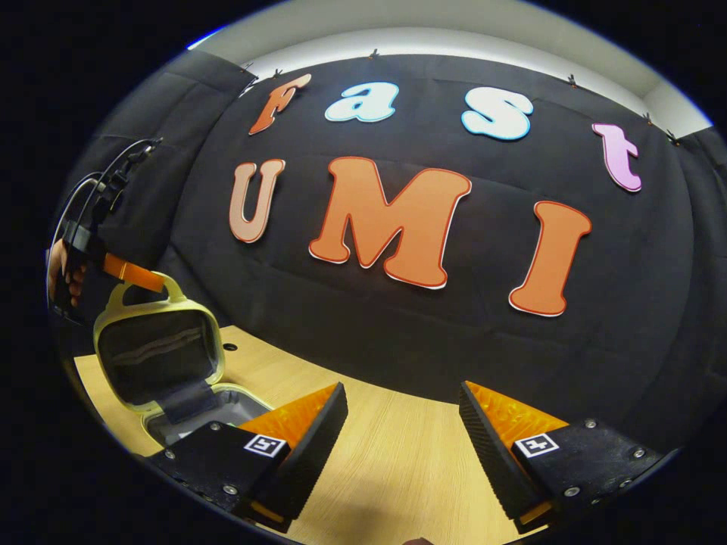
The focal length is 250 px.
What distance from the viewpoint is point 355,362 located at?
2.130 ft

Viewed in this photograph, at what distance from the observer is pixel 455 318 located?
527 millimetres

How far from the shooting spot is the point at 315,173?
24.45 inches

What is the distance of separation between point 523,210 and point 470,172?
15.9 centimetres

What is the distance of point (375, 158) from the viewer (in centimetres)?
55.8

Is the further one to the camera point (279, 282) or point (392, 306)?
point (279, 282)

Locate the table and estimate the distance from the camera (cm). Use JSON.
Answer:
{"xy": [399, 462], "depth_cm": 34.6}

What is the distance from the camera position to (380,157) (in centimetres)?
55.3

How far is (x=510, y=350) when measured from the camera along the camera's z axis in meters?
0.484

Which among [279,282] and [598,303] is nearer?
[598,303]

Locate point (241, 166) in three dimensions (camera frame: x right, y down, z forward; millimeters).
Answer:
(-452, -424, 723)

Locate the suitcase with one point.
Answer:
(157, 348)

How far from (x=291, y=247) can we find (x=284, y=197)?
0.171 metres

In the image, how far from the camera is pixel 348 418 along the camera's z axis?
0.482m

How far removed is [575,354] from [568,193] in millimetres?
469

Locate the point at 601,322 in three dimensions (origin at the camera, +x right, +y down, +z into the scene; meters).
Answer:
(0.594, 0.144, 0.380)

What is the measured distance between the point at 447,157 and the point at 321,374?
754 mm

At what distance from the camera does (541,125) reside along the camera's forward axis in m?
0.389

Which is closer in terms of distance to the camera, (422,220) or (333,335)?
(422,220)
